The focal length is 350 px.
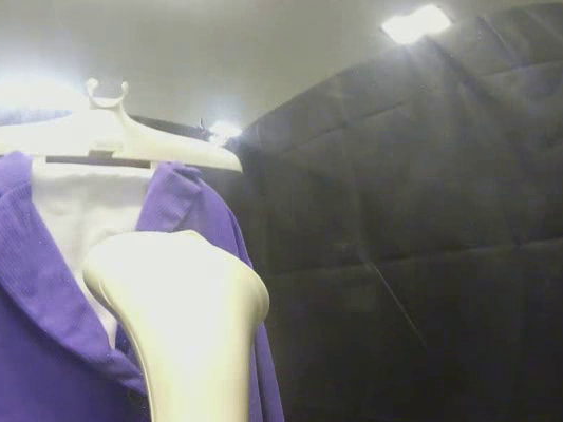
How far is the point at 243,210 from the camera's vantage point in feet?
3.68

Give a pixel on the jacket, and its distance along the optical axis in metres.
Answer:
(11,355), 0.193 metres

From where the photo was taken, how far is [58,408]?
0.636ft

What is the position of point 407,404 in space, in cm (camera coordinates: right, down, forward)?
(27.3, 40.3, 54.7)

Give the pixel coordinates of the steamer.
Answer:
[190, 387]

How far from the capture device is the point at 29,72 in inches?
85.28

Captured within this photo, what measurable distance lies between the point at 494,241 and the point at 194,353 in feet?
1.94

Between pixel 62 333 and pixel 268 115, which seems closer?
pixel 62 333

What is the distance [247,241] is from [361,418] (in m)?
0.66

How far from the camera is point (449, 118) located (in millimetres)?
656

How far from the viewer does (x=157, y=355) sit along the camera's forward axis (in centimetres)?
11.0

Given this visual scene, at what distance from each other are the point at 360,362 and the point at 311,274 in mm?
270

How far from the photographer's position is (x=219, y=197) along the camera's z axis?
0.41 meters

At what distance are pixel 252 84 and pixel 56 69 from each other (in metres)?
1.77

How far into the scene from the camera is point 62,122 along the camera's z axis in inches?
13.74

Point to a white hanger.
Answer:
(90, 139)

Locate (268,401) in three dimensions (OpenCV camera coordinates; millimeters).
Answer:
(-4, 238, 329)

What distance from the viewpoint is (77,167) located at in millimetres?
319

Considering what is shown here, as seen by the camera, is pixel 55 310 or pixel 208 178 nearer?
pixel 55 310

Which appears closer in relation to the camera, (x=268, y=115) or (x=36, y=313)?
(x=36, y=313)
